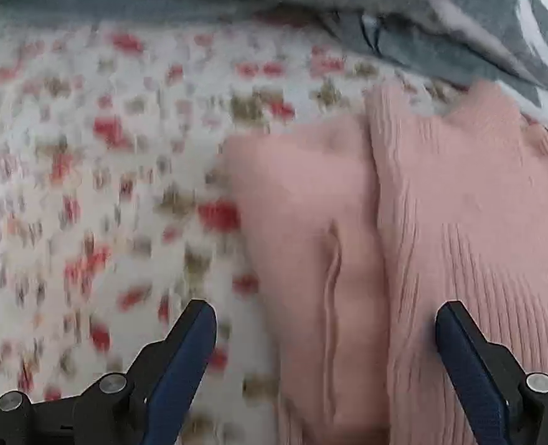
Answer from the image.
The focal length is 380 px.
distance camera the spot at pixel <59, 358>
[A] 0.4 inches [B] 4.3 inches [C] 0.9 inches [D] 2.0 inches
B
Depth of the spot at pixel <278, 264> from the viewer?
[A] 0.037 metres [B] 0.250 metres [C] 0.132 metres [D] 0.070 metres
C
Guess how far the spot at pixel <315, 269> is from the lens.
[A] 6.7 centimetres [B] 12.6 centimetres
B
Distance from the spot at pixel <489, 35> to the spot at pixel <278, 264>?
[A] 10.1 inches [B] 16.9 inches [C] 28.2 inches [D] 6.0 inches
A
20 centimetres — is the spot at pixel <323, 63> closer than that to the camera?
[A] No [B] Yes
A
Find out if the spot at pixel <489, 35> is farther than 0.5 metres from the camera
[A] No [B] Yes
A
